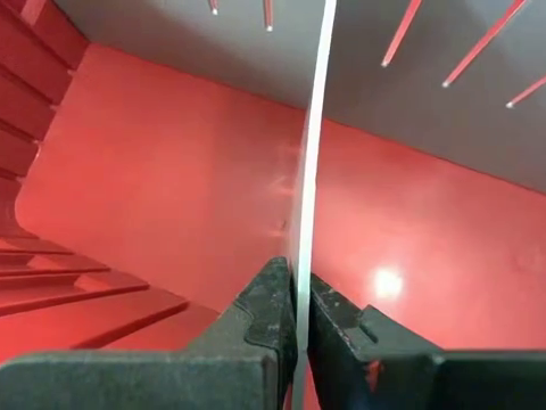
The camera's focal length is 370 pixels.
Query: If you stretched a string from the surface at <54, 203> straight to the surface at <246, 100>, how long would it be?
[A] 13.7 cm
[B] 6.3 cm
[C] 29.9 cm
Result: A
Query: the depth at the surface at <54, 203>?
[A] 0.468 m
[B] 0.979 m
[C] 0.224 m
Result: C
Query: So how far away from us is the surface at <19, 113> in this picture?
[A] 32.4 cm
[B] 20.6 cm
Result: B
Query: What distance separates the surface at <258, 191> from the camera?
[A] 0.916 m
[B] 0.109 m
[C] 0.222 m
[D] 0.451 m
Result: C
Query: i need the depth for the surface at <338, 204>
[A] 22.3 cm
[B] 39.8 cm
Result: A
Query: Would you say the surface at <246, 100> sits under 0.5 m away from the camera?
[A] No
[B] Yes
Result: B
